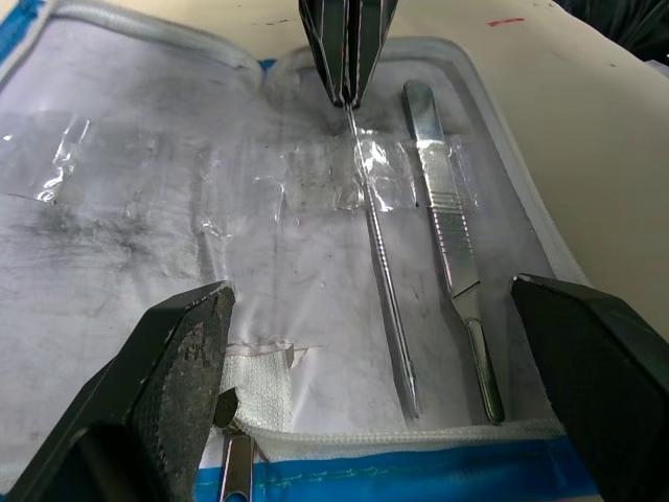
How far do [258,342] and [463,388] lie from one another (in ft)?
0.152

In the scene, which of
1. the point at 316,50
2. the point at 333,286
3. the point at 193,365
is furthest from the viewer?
the point at 316,50

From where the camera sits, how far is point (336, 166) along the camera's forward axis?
5.03 inches

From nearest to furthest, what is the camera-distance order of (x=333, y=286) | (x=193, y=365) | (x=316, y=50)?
1. (x=193, y=365)
2. (x=333, y=286)
3. (x=316, y=50)

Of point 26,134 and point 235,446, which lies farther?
point 26,134

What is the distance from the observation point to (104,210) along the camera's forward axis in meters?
0.113

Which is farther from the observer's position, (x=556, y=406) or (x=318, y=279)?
(x=318, y=279)

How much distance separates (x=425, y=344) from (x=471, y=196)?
0.160 feet

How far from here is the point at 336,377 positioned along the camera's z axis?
9.1 cm

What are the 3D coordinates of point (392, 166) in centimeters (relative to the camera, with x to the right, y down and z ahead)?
(1.7, -2.6, 12.7)

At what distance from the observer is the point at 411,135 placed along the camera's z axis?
0.448 feet

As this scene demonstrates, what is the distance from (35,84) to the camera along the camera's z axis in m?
0.140

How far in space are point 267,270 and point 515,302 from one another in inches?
2.38

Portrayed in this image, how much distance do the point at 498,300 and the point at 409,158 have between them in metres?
0.052

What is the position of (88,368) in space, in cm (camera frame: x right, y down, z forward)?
(-5.2, 2.5, 8.7)

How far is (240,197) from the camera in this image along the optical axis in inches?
4.74

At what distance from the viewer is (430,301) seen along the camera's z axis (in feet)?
0.335

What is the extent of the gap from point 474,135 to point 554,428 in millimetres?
92

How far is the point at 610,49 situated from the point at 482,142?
10.8 centimetres

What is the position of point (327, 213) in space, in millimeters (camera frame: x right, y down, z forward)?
(-2, -10, 117)

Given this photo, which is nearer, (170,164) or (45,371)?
(45,371)

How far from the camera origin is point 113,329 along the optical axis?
9.4 cm

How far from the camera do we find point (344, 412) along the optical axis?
0.282 ft
